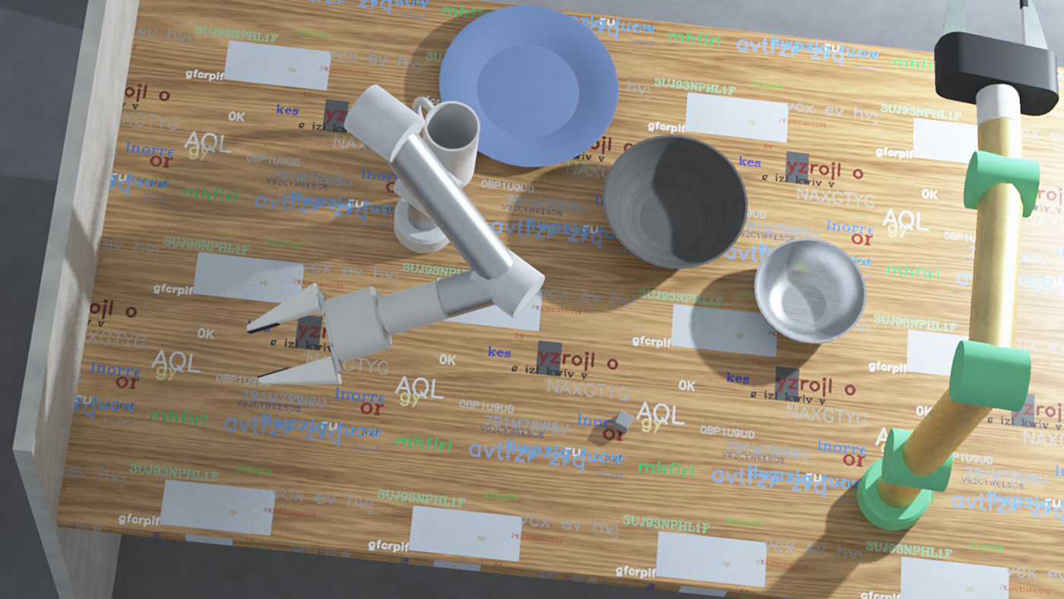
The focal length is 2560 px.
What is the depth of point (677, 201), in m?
3.123
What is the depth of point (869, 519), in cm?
298.6
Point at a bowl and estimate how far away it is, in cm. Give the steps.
Position in the image: (810, 290)
Edge pixels: (755, 291), (866, 291)
Size in the image = 866 − 755 = 111 px
True size ≈ 13.2 cm
Depth = focal length × true size / size in the image = 2560 × 13.2 / 111 = 304.4 cm
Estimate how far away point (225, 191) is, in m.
3.080
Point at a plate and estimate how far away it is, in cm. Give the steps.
Position in the image: (532, 84)
Edge pixels: (480, 17), (581, 152)
Size in the image = √((581 − 480)² + (152 − 17)²) = 169 px
True size ≈ 21.8 cm
Depth = focal length × true size / size in the image = 2560 × 21.8 / 169 = 330.2 cm
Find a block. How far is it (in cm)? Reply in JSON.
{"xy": [622, 421], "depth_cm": 299.5}
